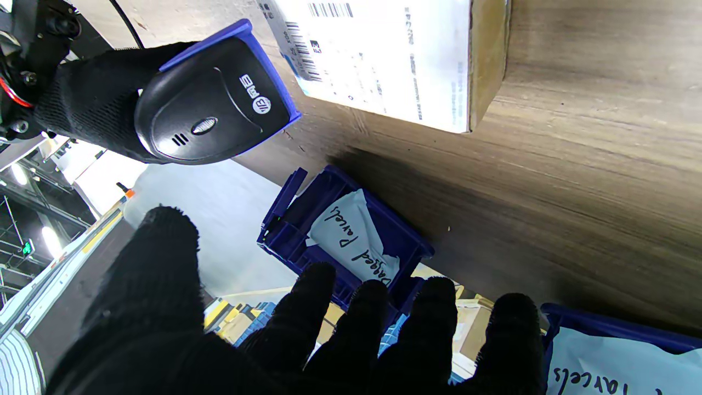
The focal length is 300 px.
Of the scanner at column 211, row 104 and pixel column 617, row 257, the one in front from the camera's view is the scanner at column 211, row 104.
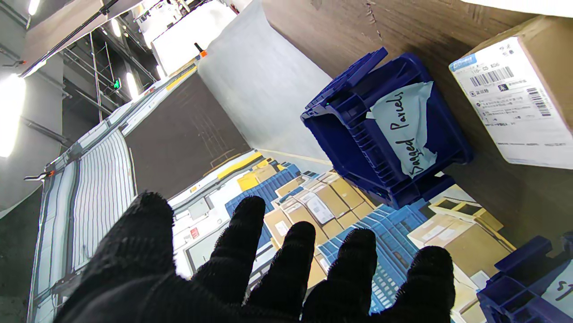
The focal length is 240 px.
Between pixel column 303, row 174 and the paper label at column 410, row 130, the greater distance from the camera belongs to pixel column 303, row 174.
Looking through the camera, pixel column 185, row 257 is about 613 millimetres away.
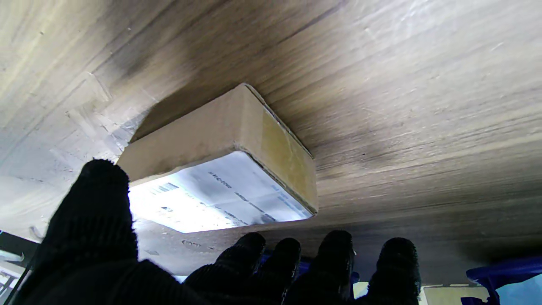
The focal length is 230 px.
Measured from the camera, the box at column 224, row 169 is 113 millimetres away.
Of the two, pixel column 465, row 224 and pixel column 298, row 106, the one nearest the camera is pixel column 298, row 106.
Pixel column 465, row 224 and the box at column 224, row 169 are 245 millimetres apart.
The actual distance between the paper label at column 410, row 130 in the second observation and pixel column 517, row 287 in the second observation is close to 219 millimetres.
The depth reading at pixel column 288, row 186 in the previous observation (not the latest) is 642 millimetres.
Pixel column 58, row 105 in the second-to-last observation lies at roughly 2747 millimetres from the camera.
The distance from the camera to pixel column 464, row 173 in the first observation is 265 millimetres.
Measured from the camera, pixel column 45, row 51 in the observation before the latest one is 1350 millimetres away.
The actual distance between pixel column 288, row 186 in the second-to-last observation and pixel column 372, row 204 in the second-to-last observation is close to 210 millimetres.
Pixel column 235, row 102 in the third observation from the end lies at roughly 178 millimetres from the camera.
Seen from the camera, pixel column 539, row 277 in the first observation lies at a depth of 326 millimetres.
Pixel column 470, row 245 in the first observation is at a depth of 366 millimetres.
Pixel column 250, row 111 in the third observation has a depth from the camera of 117 millimetres.
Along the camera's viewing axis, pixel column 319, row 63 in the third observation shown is 112 millimetres out.
